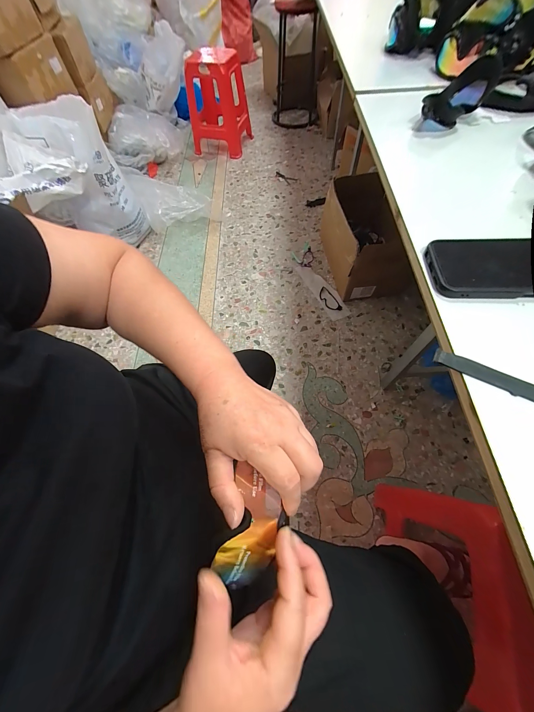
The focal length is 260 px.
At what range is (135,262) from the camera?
29.1 cm

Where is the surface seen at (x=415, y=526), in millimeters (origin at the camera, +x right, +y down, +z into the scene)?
(464, 532, 814)

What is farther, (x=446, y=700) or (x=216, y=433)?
(x=446, y=700)

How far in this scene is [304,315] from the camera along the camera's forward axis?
1.197 meters

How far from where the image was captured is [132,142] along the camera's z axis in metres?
1.708

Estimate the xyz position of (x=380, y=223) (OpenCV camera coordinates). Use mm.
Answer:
(573, -666, 1309)

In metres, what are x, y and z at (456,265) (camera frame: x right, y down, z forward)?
(0.204, -0.098, 0.281)

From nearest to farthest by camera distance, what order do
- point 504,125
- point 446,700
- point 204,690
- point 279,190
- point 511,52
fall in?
1. point 204,690
2. point 446,700
3. point 504,125
4. point 511,52
5. point 279,190

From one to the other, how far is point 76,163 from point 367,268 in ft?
3.996

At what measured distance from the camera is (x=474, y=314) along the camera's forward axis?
27.8 cm

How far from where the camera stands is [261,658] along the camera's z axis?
17.6 centimetres

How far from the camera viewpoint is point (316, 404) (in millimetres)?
1005

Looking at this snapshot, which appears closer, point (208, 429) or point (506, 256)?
point (208, 429)

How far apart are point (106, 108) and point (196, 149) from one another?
0.575 meters

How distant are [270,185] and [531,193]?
160.9cm

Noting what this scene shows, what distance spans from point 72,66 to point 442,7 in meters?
1.825

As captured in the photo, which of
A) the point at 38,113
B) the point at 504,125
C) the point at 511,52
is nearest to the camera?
the point at 504,125

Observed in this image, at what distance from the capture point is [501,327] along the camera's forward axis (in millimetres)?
277

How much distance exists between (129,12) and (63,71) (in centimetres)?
83.8

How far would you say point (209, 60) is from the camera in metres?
1.483

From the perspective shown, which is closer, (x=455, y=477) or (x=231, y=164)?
(x=455, y=477)

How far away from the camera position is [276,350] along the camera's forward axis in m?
1.127

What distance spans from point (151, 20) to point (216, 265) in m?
1.852
